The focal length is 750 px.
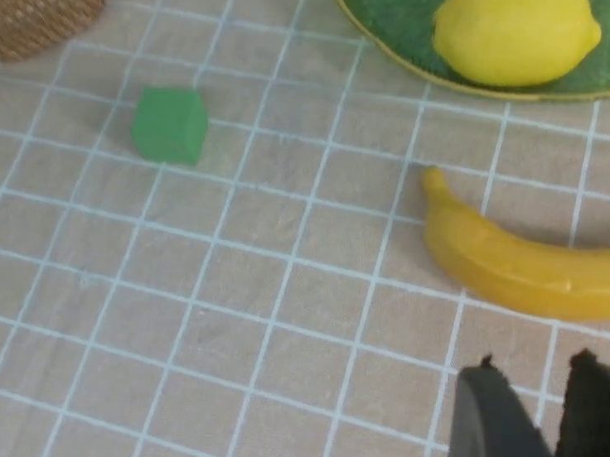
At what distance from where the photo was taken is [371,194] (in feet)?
1.47

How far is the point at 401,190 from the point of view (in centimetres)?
44.7

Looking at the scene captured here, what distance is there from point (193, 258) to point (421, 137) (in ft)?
0.51

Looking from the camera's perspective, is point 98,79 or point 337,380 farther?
point 98,79

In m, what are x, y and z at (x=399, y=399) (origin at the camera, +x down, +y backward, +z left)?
(0.090, -0.399, -0.049)

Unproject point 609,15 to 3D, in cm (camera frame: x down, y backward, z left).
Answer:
(-13.2, -48.8, -18.7)

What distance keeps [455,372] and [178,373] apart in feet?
0.49

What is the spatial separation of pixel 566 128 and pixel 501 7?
88 mm

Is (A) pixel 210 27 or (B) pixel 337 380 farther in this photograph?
(A) pixel 210 27

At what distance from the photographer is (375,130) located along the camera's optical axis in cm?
46.5

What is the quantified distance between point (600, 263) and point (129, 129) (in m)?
0.29

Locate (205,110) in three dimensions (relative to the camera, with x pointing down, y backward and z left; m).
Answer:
(-0.073, -0.459, 0.061)

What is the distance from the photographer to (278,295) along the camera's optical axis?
1.398 feet

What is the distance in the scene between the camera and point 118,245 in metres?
0.45

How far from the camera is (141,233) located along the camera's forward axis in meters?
0.45

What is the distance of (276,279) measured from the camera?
43.0 centimetres

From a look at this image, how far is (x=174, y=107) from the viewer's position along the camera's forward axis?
43.9 cm

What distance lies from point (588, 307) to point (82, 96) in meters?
0.33

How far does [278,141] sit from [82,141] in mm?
127

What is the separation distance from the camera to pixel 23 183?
46.7 centimetres
